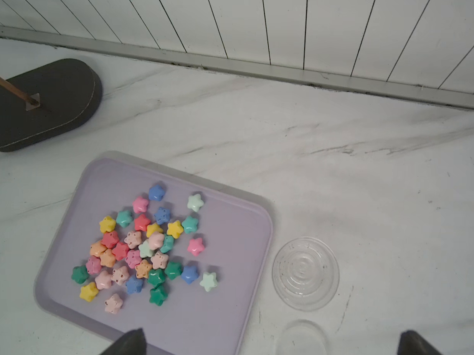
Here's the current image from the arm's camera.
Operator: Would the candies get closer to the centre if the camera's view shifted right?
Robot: no
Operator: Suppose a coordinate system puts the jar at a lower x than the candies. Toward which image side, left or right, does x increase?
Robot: left
